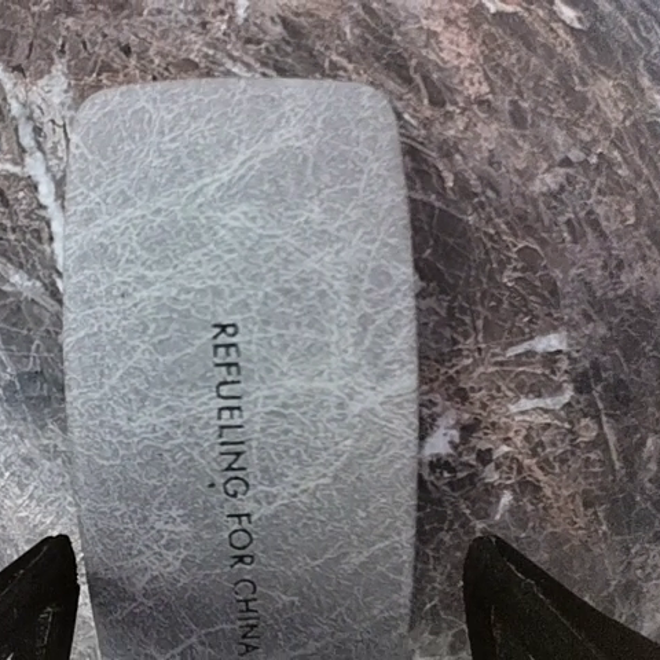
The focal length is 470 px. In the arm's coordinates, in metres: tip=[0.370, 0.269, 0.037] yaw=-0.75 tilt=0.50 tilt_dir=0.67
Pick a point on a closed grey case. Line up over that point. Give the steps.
Closed grey case: at (239, 373)
Where the gripper would land: (270, 570)
Offset right in the image ≈ -0.007 m
Offset up in the image ≈ 0.044 m
Image right, in the arm's axes = (cos(yaw), sin(yaw)) = (cos(-0.75), sin(-0.75)) = (0.732, -0.682)
Image up, in the arm's axes = (-sin(yaw), cos(yaw)) = (0.682, 0.732)
Move = offset right × image right + offset up × image up = -0.007 × (0.732, -0.682) + 0.044 × (0.682, 0.732) = (0.025, 0.037) m
Goal = tip + move = (0.370, 0.269) + (0.025, 0.037) = (0.395, 0.306) m
Length of the move = √(0.025² + 0.037²) = 0.045 m
Lined up before the move (within 0.02 m)? 0.045 ≥ 0.02, so no
